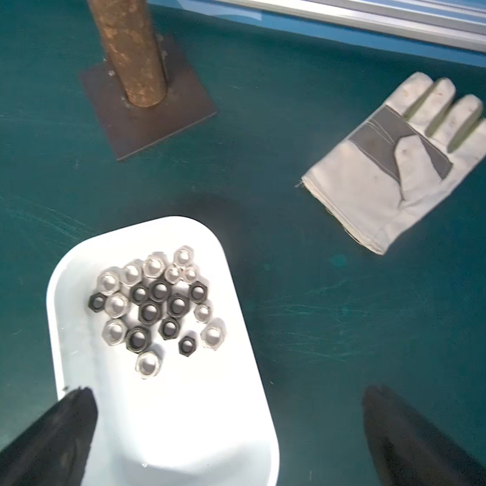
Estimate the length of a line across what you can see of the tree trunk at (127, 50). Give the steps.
Physical size ≈ 5.8 cm
Edges: (106, 57), (157, 41)
Size in pixels = √((157 - 106)² + (57 - 41)²) = 53 px
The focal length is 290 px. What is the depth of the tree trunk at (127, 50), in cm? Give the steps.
Depth = focal length × physical size / size in pixels = 290 × 5.8 / 53 = 31.7 cm
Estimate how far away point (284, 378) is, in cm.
31.3
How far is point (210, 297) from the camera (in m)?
0.33
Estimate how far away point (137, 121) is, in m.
0.38
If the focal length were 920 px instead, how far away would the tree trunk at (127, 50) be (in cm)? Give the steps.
Depth = focal length × physical size / size in pixels = 920 × 5.8 / 53 = 100.7 cm
